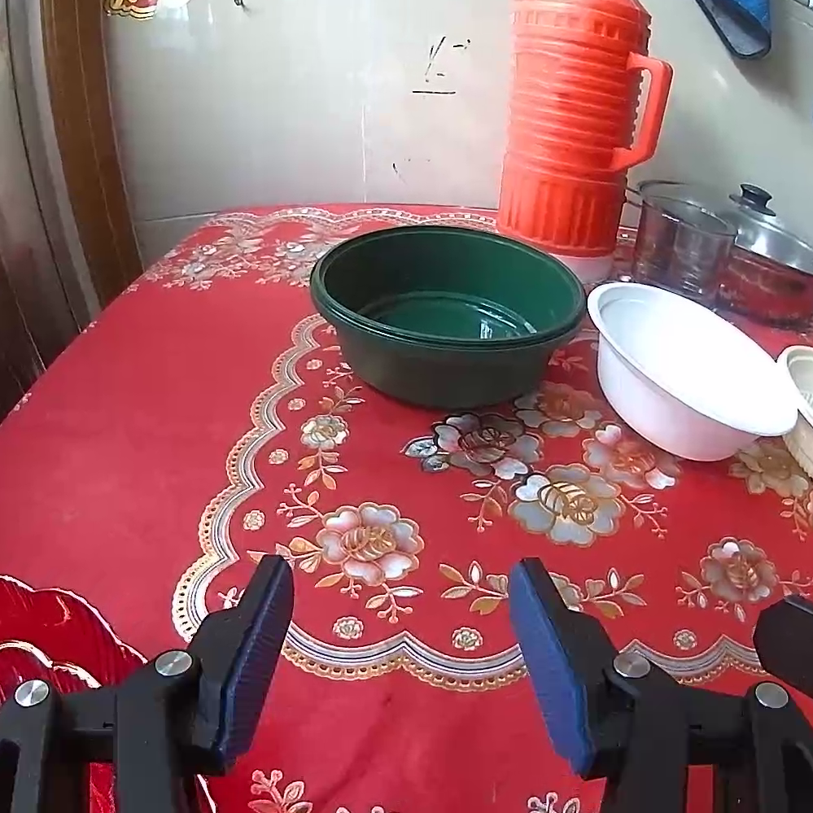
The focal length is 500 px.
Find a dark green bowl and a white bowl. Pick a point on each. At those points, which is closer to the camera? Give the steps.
Dark green bowl: pixel (443, 316), depth ≈ 37.6 cm
White bowl: pixel (683, 374), depth ≈ 31.1 cm
Compare the depths: 31.1 < 37.6
Closer to the camera: white bowl
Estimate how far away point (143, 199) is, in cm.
61.5
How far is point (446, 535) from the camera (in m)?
0.234
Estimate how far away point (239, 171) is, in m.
0.587
